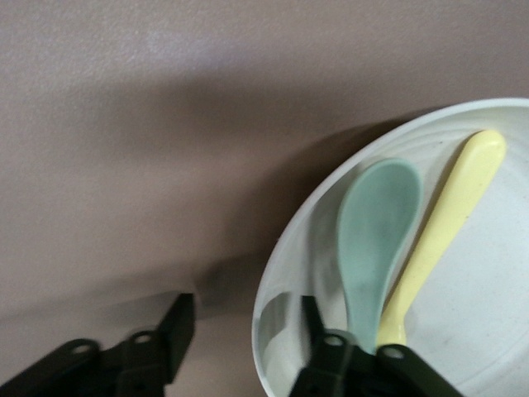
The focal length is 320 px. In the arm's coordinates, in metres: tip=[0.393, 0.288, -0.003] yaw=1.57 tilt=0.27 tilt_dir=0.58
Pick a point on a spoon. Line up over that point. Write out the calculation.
Spoon: pixel (376, 231)
Spot straight below the gripper: (246, 323)
Error right in the image ≈ 0.061 m
Error up in the image ≈ 0.051 m
Image right, in the arm's axes = (cos(yaw), sin(yaw)) = (cos(1.57), sin(1.57)) = (0.001, 1.000)
Image up, in the arm's axes = (-sin(yaw), cos(yaw)) = (-1.000, 0.001)
Move = error right * image right + error up * image up = 0.061 * (0.001, 1.000) + 0.051 * (-1.000, 0.001) = (-0.051, 0.061) m
New position = tip + move = (0.393, 0.288) + (-0.051, 0.061) = (0.342, 0.349) m
Length of the move = sqrt((-0.051)^2 + 0.061^2) = 0.080 m
Already lined up (within 0.02 m)? 0.080 >= 0.02, so no
